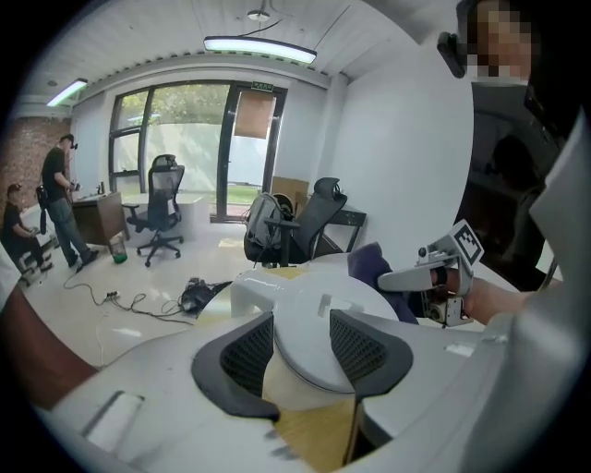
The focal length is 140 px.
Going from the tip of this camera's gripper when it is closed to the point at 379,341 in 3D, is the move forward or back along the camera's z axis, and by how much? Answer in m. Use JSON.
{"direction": "back", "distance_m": 0.055}

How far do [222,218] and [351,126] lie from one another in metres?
2.548

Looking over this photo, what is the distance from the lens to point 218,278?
125.3 centimetres

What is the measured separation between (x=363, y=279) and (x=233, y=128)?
2.713m

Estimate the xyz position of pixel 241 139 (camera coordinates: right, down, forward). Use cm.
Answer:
(-93.6, -163.5, 193.4)

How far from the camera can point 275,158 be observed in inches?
81.10

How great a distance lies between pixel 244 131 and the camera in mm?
1887

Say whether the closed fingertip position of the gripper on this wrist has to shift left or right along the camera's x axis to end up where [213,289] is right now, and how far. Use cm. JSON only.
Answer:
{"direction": "left", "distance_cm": 72.4}

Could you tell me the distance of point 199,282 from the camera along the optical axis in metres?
1.040

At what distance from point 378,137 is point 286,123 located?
1425 millimetres

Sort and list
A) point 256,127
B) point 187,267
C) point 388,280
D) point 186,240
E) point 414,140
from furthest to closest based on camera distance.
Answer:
point 256,127 → point 186,240 → point 187,267 → point 414,140 → point 388,280

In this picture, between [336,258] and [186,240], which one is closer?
[336,258]

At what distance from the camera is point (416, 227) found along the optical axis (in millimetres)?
845

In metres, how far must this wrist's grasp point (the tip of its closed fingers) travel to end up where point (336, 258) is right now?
1.111

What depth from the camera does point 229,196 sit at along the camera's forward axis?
2305 millimetres

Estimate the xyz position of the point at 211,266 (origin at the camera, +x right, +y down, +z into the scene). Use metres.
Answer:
(-0.946, 0.318, 1.376)

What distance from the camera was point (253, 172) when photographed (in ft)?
7.338

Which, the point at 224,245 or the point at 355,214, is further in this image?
the point at 224,245

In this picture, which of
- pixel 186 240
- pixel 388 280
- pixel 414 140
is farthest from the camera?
pixel 186 240

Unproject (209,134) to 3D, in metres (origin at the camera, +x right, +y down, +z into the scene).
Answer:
(-1.454, -1.693, 1.743)

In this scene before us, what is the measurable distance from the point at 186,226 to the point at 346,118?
2662 millimetres

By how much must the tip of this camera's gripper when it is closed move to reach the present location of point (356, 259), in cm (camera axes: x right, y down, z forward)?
(7.3, -2.4, 7.3)

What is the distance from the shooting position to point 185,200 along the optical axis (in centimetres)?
159.1

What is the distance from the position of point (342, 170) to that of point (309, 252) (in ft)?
4.178

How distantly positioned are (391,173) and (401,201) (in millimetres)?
287

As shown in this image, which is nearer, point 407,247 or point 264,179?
point 407,247

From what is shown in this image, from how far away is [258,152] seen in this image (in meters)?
2.111
